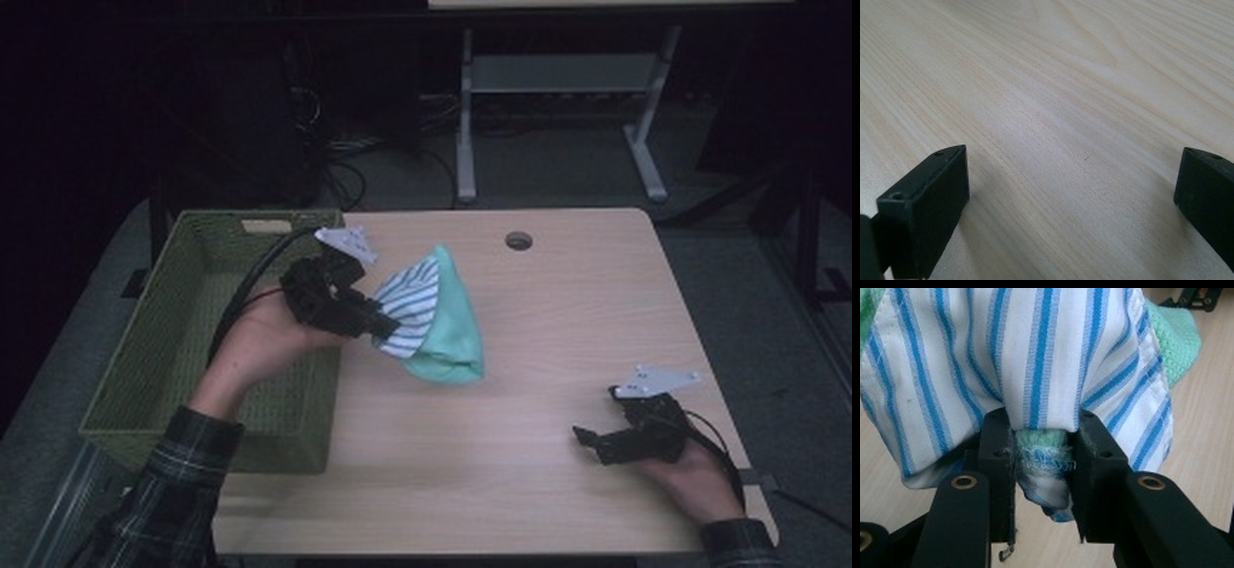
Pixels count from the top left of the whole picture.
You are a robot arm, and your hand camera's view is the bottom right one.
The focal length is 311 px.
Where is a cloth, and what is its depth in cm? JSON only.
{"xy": [1016, 335], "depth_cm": 8.4}
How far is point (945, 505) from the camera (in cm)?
6.2
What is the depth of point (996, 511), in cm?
7.7
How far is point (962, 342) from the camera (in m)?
0.094
